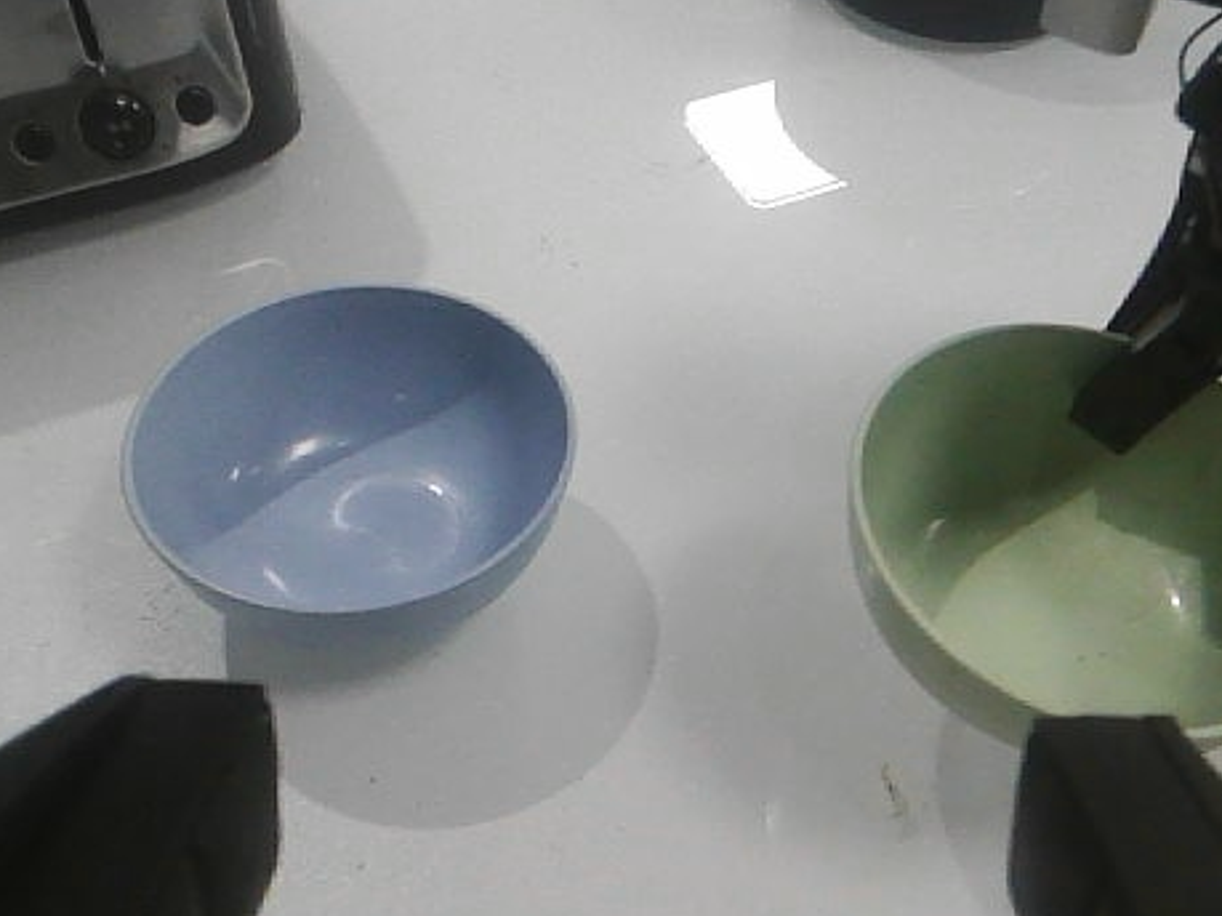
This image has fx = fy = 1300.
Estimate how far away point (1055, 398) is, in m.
0.398
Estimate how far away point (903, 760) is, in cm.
40.0
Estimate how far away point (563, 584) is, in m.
0.438
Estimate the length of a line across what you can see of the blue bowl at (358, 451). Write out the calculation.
True size ~ 13.3 cm
Edge pixels: (127, 437), (568, 468)
Size in the image = sqrt((568 - 127)**2 + (468 - 437)**2) = 442 px
